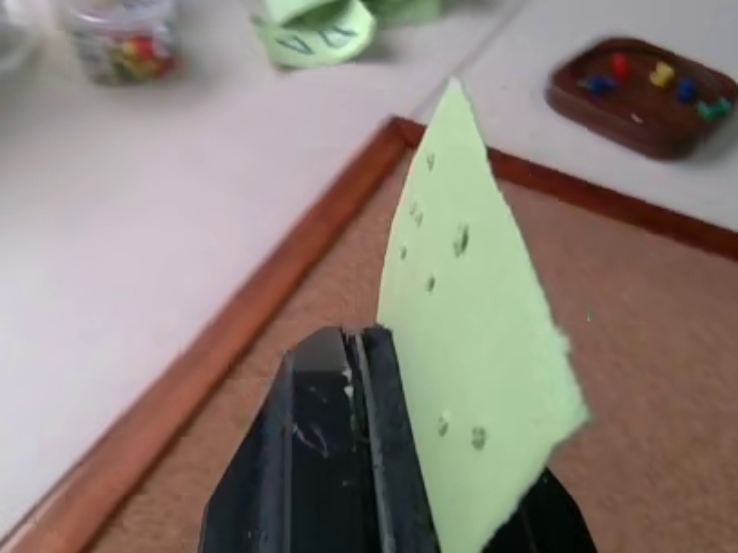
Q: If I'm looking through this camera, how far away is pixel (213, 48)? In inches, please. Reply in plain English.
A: That's 16.1 in.
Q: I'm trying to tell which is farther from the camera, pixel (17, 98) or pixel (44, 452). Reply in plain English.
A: Pixel (17, 98) is more distant.
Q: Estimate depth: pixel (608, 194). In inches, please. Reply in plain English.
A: About 13.0 in.
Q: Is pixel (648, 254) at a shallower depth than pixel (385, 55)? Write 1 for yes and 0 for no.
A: 1
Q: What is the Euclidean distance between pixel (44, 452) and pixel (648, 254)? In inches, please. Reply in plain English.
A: Just about 9.8 in.
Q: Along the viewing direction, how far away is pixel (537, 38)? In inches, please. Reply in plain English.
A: 17.0 in or so.
